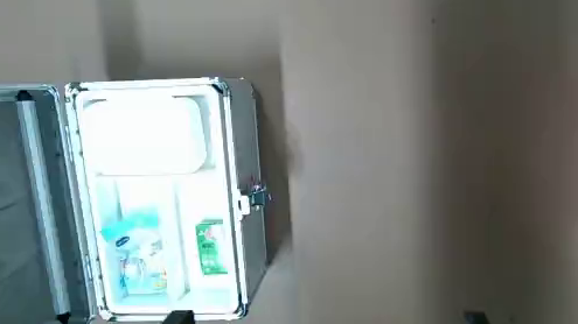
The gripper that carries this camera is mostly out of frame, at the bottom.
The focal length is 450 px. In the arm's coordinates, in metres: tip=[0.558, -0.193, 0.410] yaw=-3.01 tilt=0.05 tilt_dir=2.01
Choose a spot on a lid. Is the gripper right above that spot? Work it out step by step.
Lid: at (35, 304)
Spot straight below the gripper: (349, 155)
Offset right in the image ≈ -0.306 m
Offset up in the image ≈ -0.126 m
Image right, in the arm's axes = (cos(yaw), sin(yaw)) = (cos(-3.01), sin(-3.01)) = (-0.991, -0.131)
Image up, in the arm's axes = (-sin(yaw), cos(yaw)) = (0.131, -0.991)
Move = offset right × image right + offset up × image up = -0.306 × (-0.991, -0.131) + (-0.126) × (0.131, -0.991) = (0.287, 0.165) m
Goal = tip + move = (0.558, -0.193) + (0.287, 0.165) = (0.845, -0.028) m
Length of the move = √(0.287² + 0.165²) = 0.331 m
Lined up (within 0.02 m)? 0.331 ≥ 0.02, so no
